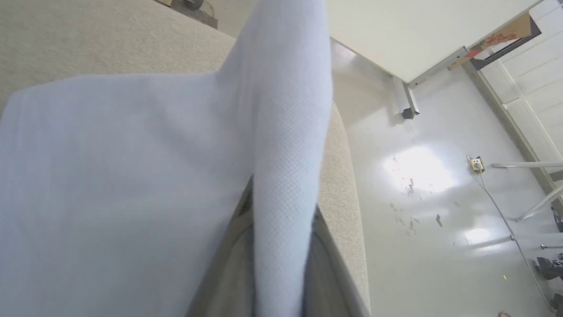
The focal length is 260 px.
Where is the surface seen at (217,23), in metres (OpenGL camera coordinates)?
(-0.213, 0.451, -0.830)

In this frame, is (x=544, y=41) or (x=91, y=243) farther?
(x=544, y=41)

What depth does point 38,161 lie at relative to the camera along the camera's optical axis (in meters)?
0.151

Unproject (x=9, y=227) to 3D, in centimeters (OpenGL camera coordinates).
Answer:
(-15.8, -4.0, -13.5)

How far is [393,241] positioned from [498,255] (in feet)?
2.431

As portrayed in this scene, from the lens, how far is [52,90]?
0.167m

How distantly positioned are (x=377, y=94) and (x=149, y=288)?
1.297 m

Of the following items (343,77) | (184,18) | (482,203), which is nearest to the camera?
(184,18)

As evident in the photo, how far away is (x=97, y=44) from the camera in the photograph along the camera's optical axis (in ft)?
0.720

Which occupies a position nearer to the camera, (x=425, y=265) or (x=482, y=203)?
(x=425, y=265)

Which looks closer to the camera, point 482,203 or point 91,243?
point 91,243

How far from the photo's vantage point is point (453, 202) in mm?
1205

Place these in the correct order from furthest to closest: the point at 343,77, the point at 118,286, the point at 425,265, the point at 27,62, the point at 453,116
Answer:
1. the point at 453,116
2. the point at 343,77
3. the point at 425,265
4. the point at 27,62
5. the point at 118,286

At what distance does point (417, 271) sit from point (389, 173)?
0.359 metres

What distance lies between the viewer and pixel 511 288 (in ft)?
3.868

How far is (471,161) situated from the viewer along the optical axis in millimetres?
1487

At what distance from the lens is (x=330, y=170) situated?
0.321m

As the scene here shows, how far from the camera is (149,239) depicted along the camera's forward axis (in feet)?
0.486

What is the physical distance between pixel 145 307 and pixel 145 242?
35 mm

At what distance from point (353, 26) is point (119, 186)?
1098mm

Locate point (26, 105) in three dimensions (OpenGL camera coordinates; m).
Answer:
(-0.173, 0.036, -0.158)

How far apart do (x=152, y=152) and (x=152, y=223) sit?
4.7cm

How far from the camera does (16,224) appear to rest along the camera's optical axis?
137 mm
